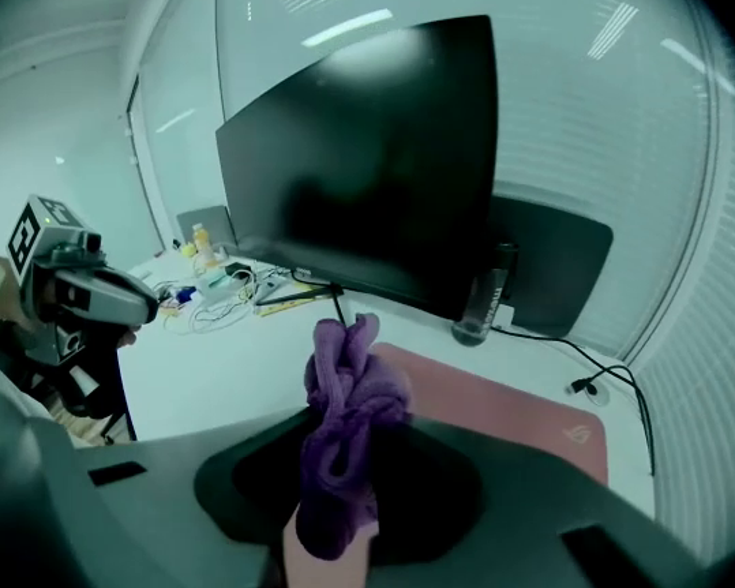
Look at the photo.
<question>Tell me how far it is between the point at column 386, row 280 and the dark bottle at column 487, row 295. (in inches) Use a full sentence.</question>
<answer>The distance of the point at column 386, row 280 from the dark bottle at column 487, row 295 is about 6.5 in.</answer>
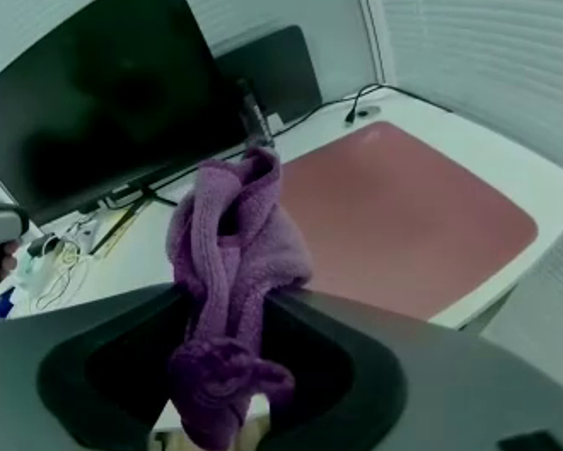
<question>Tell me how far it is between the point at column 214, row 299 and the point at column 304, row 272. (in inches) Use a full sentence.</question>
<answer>The distance of the point at column 214, row 299 from the point at column 304, row 272 is about 1.5 in.</answer>
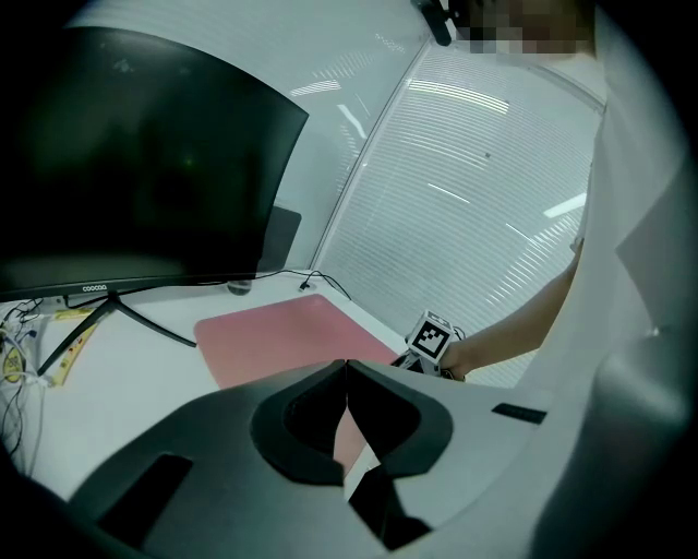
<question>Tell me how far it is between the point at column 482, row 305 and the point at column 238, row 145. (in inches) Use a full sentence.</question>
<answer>The distance of the point at column 482, row 305 from the point at column 238, row 145 is about 31.8 in.</answer>
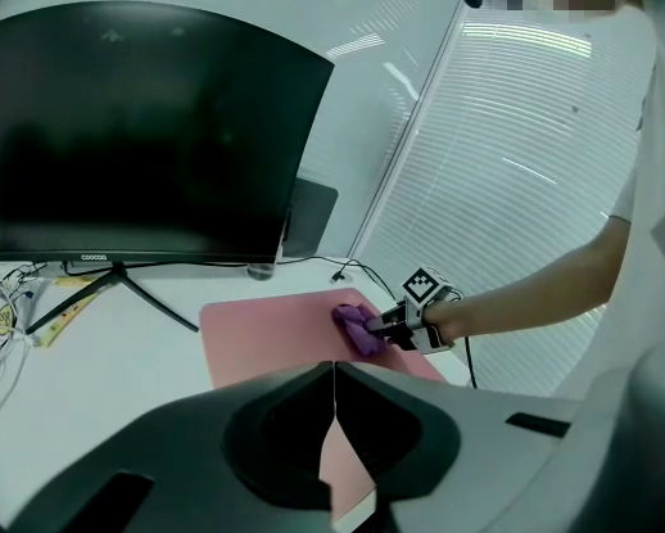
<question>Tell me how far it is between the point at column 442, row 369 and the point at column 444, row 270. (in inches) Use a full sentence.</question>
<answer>The distance of the point at column 442, row 369 from the point at column 444, row 270 is about 11.8 in.</answer>
